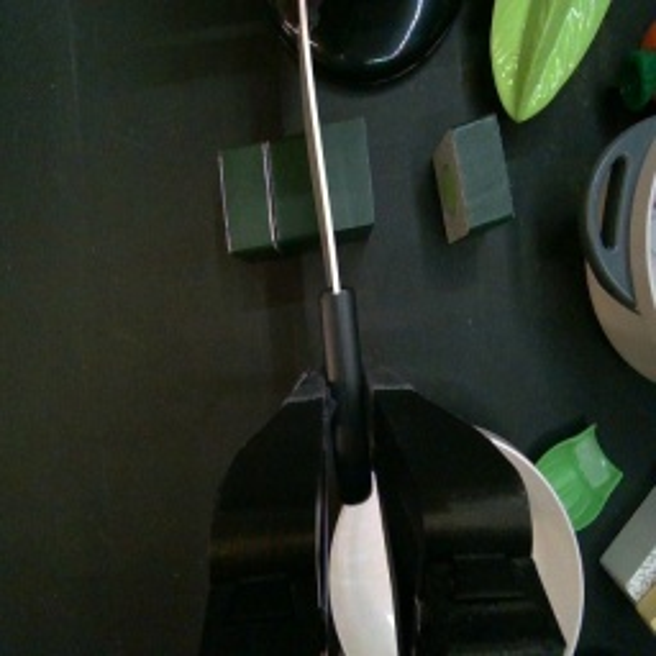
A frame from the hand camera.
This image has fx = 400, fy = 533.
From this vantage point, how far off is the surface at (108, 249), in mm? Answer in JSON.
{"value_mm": 220}
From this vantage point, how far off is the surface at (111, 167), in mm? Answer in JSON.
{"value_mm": 218}
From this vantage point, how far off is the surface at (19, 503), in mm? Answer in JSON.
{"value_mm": 225}
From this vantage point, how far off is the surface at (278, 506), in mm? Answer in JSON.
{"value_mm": 73}
